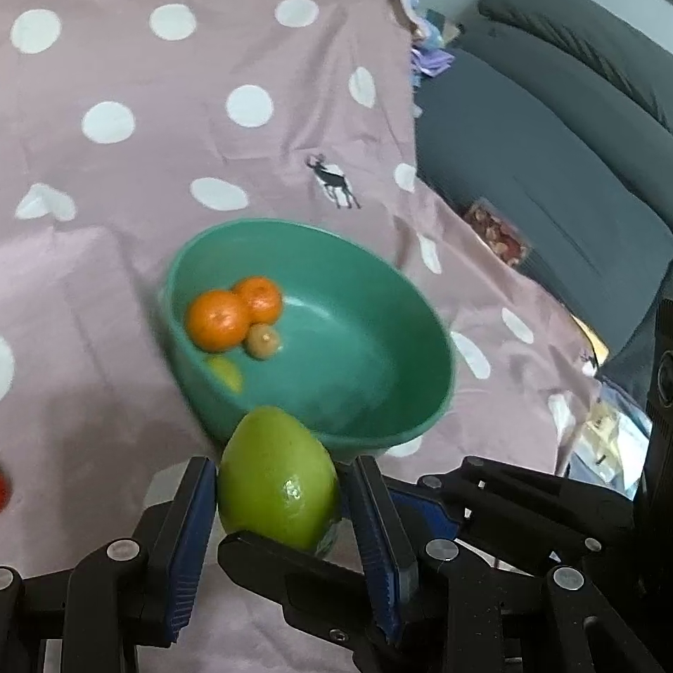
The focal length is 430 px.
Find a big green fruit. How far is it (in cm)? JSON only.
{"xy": [278, 481], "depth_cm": 10.8}
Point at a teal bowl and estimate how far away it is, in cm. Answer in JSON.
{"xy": [401, 326], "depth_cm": 35.2}
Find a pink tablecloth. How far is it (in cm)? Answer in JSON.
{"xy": [22, 171], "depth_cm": 37.5}
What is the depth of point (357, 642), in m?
0.083
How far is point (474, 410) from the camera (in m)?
0.402
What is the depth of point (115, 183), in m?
0.417
